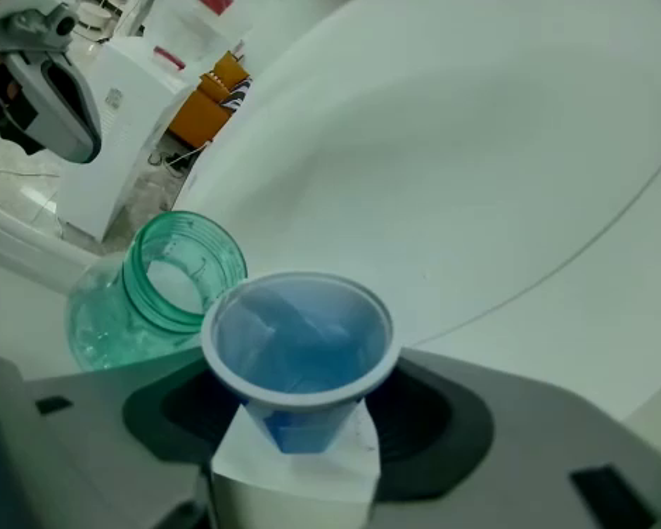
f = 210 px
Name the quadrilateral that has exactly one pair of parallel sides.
A trapezoid (trapezium)
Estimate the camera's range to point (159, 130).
About 20.7 inches.
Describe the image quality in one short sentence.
The picture is somewhat soft, with a slight greenish tint.
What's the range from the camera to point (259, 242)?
About 10.9 inches.
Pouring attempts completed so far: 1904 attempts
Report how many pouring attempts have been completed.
So far, 1904 attempts have been completed.
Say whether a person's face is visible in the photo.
No, none visible
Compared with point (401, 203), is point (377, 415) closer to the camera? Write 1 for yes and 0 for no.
1
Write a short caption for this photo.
Gripper holding a translucent cup
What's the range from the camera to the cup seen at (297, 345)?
About 4.2 inches.
